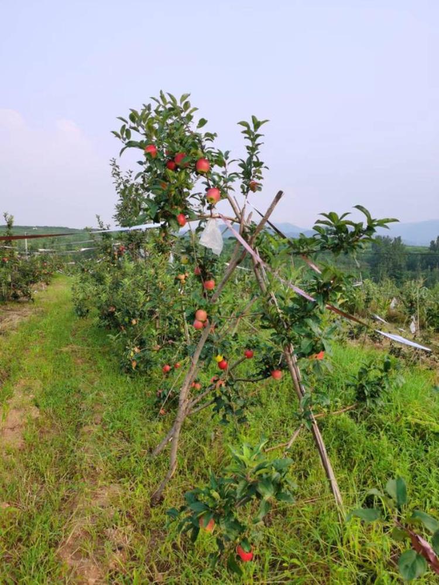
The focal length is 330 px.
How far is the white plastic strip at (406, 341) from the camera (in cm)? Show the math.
Opposite edges: (375, 330), (431, 351)
True span ≈ 34.3 cm
Span in the image = √((431 − 375)² + (351 − 330)²) = 60 px
Distance from the camera = focal length × true span ÷ span in the image = 330 × 34.3 ÷ 60 = 188.6 cm
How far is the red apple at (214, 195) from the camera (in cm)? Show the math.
Opposite edges: (213, 187), (213, 204)
True span ≈ 7.4 cm
Span in the image = 204 − 187 = 17 px
Distance from the camera = focal length × true span ÷ span in the image = 330 × 7.4 ÷ 17 = 143.6 cm
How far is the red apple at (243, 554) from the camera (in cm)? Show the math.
Opposite edges: (240, 545), (240, 560)
True span ≈ 5.2 cm
Span in the image = 560 − 545 = 15 px
Distance from the camera = focal length × true span ÷ span in the image = 330 × 5.2 ÷ 15 = 114.4 cm
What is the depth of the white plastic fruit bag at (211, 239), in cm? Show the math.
Opposite edges: (213, 218), (213, 253)
True span ≈ 15.2 cm
Span in the image = 253 − 218 = 35 px
Distance from the camera = focal length × true span ÷ span in the image = 330 × 15.2 ÷ 35 = 143.3 cm
